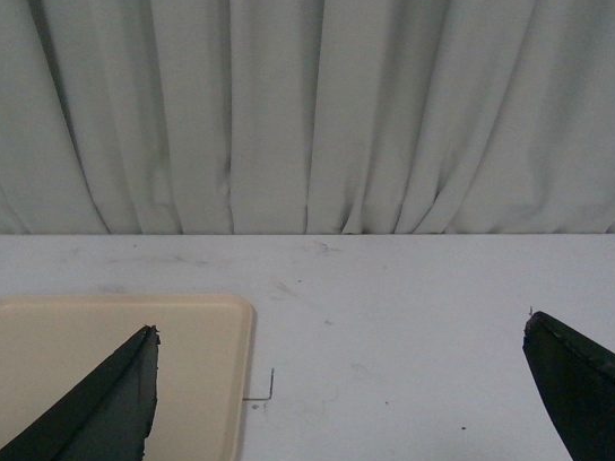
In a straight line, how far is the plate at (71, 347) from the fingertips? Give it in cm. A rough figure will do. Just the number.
43
